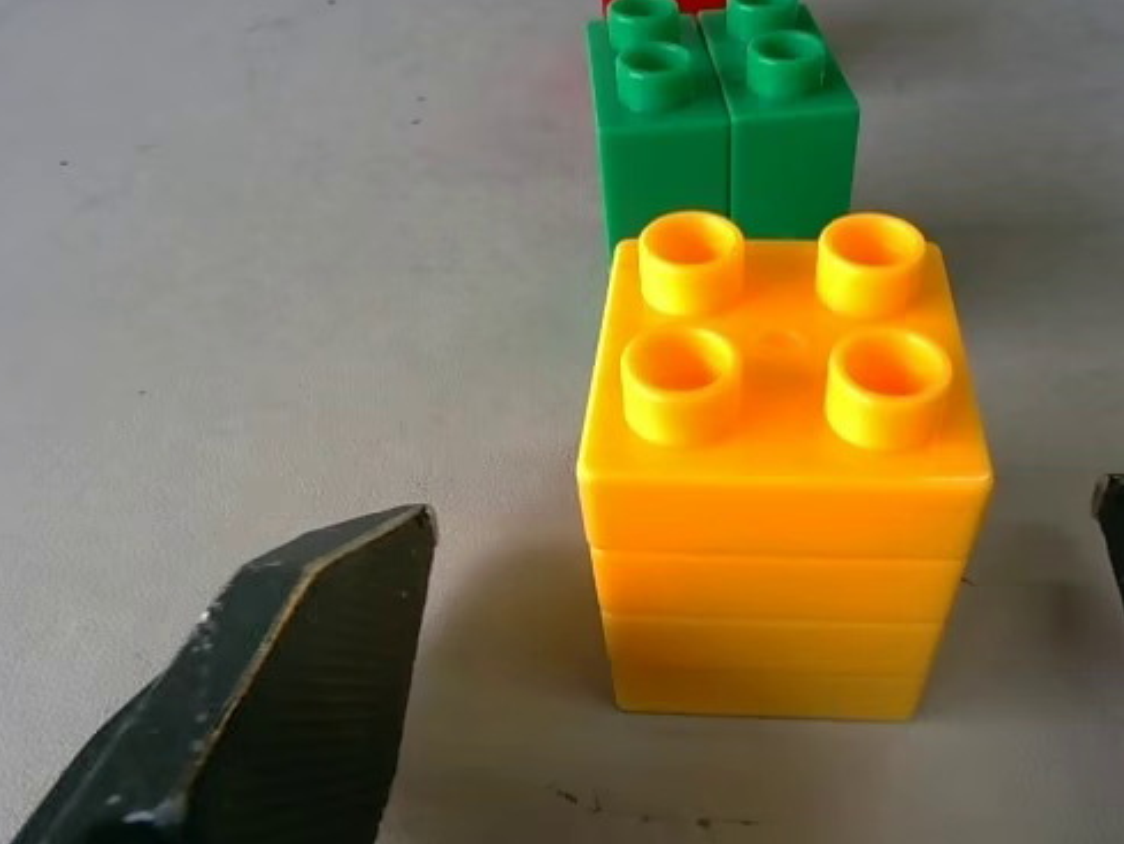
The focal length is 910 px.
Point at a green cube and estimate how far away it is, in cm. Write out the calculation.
Position in the image: (789, 97)
Opposite edges: (732, 118), (855, 98)
Span in the image = √((855 − 732)² + (118 − 98)²) = 125 px
True span ≈ 1.6 cm
Depth = focal length × true span ÷ span in the image = 910 × 1.6 ÷ 125 = 11.6 cm
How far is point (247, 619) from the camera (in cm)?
6.6
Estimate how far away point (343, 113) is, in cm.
18.2
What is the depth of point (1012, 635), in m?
0.100
